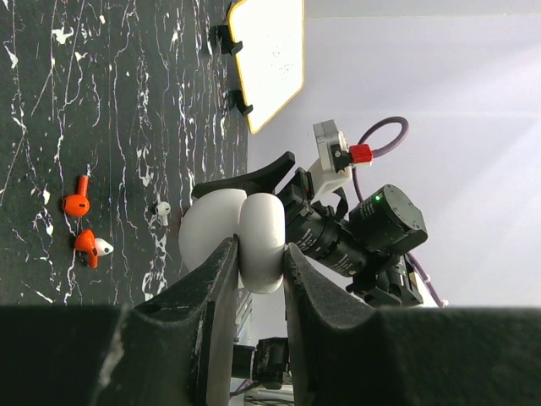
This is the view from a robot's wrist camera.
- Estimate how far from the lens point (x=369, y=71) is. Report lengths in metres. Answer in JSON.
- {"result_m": 0.838}
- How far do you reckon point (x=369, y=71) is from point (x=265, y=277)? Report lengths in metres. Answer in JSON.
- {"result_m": 0.837}
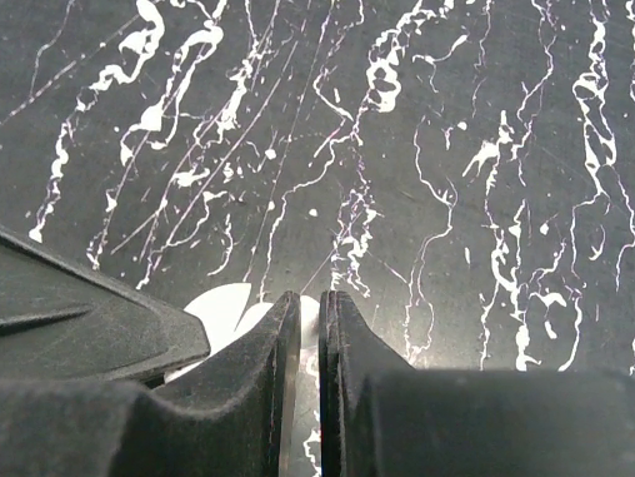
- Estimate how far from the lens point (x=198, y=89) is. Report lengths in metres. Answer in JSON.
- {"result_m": 0.334}
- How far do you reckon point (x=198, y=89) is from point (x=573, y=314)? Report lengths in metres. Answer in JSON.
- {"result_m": 0.287}
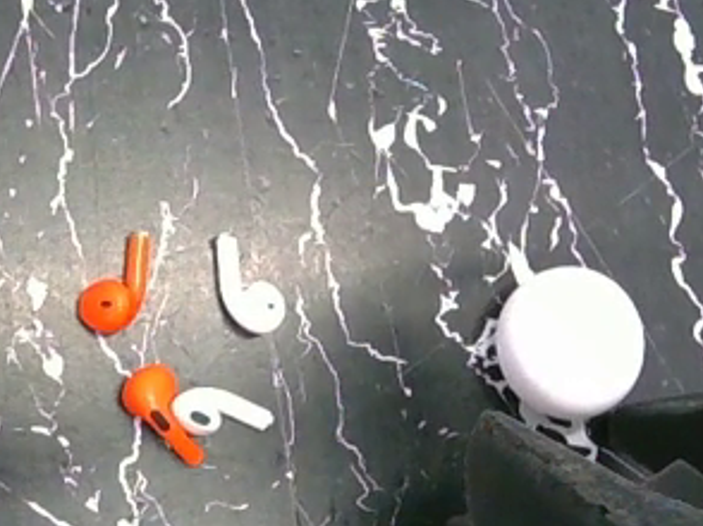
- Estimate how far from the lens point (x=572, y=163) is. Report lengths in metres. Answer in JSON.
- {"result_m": 0.344}
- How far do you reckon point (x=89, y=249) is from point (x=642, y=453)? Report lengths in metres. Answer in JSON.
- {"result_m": 0.189}
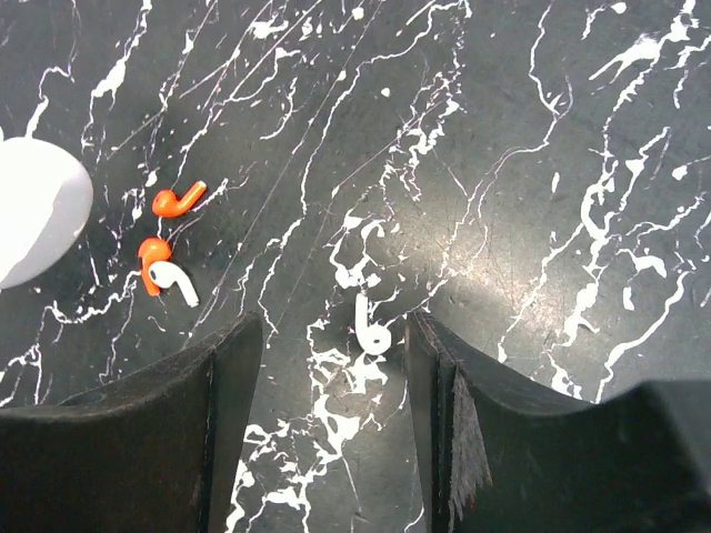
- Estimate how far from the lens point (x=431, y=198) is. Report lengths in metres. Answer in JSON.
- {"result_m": 0.234}
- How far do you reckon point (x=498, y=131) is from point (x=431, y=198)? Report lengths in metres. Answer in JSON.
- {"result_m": 0.049}
